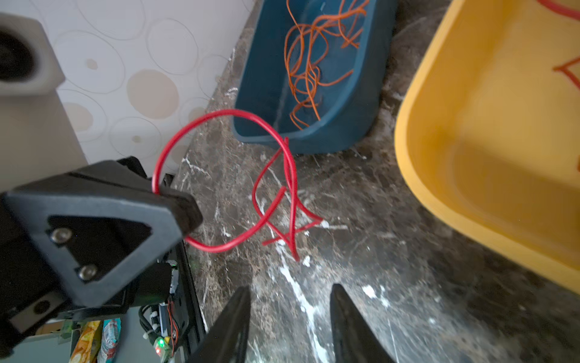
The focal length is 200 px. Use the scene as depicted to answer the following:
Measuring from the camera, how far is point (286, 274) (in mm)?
215

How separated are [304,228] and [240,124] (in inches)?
5.22

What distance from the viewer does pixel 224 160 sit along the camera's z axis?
1.216ft

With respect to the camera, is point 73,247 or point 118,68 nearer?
point 73,247

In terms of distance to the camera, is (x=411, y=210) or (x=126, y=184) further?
(x=411, y=210)

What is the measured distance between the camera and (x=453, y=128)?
0.137m

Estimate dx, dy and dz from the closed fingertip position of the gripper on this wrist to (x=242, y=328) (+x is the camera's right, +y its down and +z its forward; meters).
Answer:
(-0.018, 0.005, -0.014)

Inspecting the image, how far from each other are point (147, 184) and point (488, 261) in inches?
7.60

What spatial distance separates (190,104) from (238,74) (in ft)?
0.640

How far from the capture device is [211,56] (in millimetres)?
510

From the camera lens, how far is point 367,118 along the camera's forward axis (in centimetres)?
16.9

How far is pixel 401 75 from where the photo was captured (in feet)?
0.597

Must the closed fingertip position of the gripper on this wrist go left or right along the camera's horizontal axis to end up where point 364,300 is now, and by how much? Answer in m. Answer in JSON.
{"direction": "right", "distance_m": 0.059}

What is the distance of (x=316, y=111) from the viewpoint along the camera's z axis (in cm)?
23.3

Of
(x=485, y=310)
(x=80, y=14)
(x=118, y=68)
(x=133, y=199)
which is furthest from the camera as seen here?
(x=118, y=68)

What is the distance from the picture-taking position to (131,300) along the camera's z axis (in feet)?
0.982

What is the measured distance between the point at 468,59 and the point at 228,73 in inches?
17.40

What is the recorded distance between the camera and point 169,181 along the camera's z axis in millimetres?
567

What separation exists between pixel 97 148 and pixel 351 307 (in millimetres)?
625

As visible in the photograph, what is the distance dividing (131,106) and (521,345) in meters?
0.654

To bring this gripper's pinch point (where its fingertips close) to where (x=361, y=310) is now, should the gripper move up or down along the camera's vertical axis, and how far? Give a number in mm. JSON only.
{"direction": "down", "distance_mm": 45}

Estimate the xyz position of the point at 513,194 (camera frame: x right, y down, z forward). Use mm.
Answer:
(128, 8, 116)

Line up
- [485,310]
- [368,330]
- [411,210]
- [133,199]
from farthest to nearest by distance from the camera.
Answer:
[411,210], [485,310], [133,199], [368,330]

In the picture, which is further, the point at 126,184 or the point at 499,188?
the point at 499,188

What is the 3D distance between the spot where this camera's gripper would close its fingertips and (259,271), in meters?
0.159

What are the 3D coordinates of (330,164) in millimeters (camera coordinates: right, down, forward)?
(42, -15, 211)

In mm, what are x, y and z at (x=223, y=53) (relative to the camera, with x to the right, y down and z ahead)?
(-171, -303, 521)
